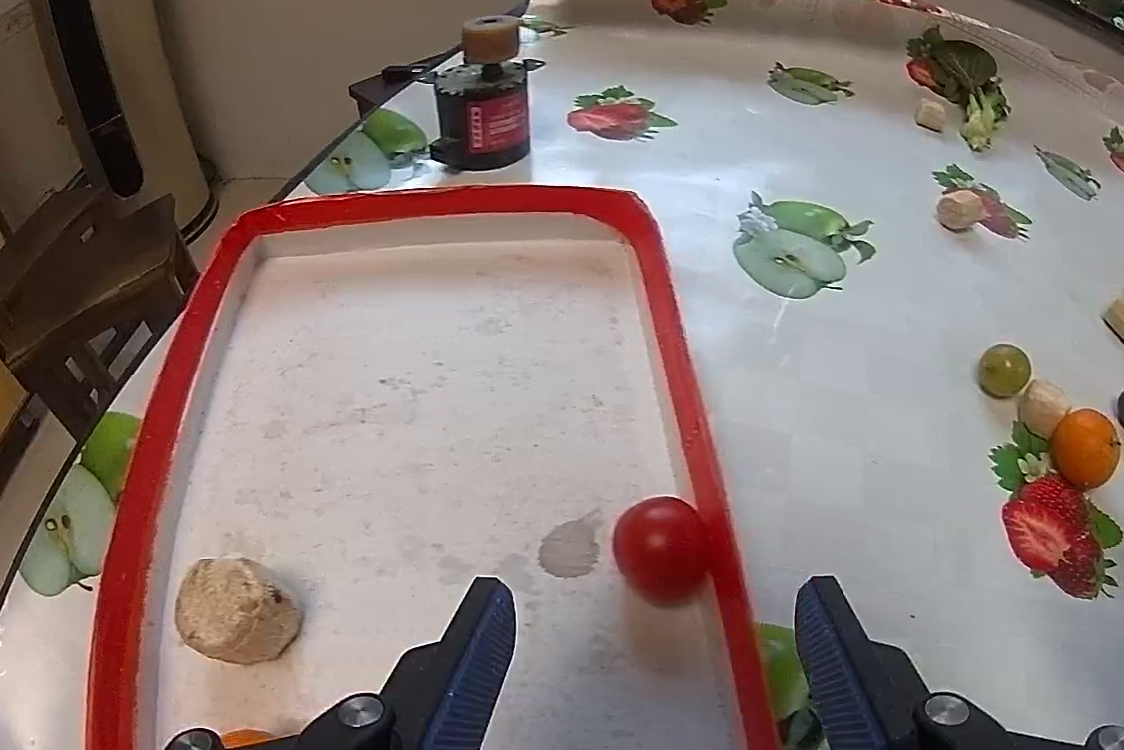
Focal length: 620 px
Query: To reach the tray located at 397,386, which vertical direction in the picture must the tomato located at 659,540 travel?
Result: up
Query: I'm trying to figure out the layout here. Is the tomato located at 659,540 on the left or the right of the tray located at 397,386 in the photo?
Result: right
Query: In terms of width, is the tomato located at 659,540 smaller than 2.6 inches? Return a boolean.
Result: True
